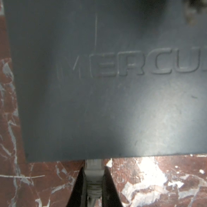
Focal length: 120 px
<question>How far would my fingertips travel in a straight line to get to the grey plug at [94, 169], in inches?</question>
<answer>0.7 inches</answer>
